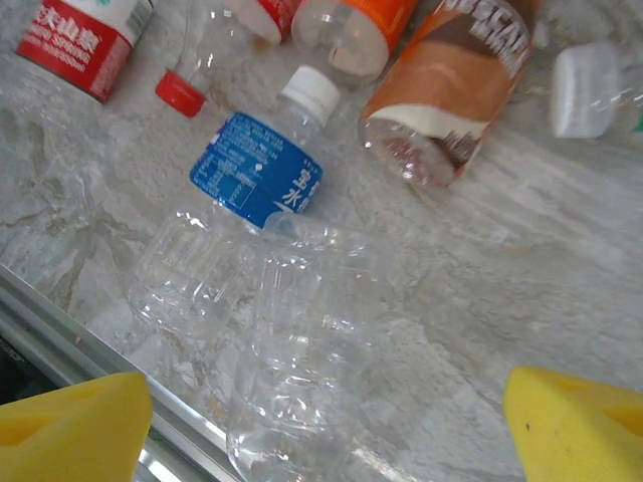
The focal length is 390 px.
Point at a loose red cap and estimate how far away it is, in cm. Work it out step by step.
Location: (181, 91)
Edges: (171, 106), (189, 83)
Size in the image = sqrt((189 - 171)**2 + (106 - 83)**2) = 29 px
True size ~ 1.9 cm
Distance = focal length * true size / size in the image = 390 * 1.9 / 29 = 25.6 cm
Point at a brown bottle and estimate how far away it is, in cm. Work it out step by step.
Location: (452, 90)
Edges: (406, 47), (500, 108)
Size in the image = sqrt((500 - 406)**2 + (108 - 47)**2) = 112 px
True size ~ 5.3 cm
Distance = focal length * true size / size in the image = 390 * 5.3 / 112 = 18.5 cm
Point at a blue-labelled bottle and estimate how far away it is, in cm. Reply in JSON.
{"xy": [255, 172], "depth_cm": 19.7}
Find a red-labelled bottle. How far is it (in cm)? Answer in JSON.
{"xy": [85, 35], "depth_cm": 28.3}
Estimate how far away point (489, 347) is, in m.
0.199
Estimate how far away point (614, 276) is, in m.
0.187
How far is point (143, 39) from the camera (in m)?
0.331
